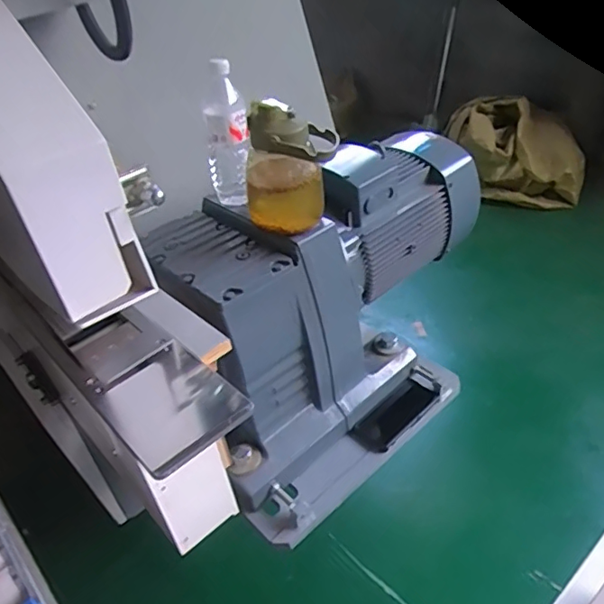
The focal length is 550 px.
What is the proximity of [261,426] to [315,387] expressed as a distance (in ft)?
0.363

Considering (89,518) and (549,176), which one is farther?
(549,176)

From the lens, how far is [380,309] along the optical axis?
6.927ft

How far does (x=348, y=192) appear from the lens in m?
0.969

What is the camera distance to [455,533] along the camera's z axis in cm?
145.0

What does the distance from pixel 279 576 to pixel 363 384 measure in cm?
62.8

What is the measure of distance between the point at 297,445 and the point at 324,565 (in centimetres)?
57.7

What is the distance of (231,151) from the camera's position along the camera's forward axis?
912 mm

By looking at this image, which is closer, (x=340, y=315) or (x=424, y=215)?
(x=340, y=315)

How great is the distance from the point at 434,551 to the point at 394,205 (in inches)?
36.66

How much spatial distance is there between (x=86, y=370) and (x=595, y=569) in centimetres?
69.5

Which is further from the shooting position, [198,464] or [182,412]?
[182,412]

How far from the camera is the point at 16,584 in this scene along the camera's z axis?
485 millimetres

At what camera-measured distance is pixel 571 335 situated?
1.896 meters

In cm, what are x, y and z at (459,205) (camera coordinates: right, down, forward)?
(31.6, -19.5, 111.3)

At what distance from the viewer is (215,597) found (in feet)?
4.307

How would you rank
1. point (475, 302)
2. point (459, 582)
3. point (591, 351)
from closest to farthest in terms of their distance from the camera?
point (459, 582), point (591, 351), point (475, 302)

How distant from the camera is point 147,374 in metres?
0.785

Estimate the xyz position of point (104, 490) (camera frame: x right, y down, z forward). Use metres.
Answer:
(-0.484, 0.462, 1.355)

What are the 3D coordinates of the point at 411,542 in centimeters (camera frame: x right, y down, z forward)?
(28.8, 63.2, 145.7)

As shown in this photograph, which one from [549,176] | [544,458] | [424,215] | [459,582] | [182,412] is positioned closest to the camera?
[182,412]

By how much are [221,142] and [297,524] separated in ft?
2.044

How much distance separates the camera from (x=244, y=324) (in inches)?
31.87
